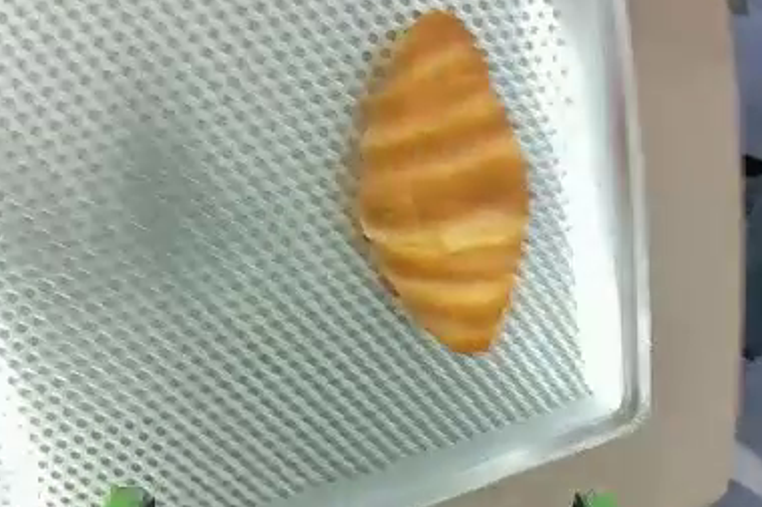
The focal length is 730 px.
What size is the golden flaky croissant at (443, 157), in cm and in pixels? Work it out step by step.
Physical span ≈ 13.7 cm
Edge pixels: (443, 13), (443, 343)
Span in pixels = 343 - 13 = 330 px
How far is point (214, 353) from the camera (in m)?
0.310
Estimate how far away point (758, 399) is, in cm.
166.5
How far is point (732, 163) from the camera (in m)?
0.364
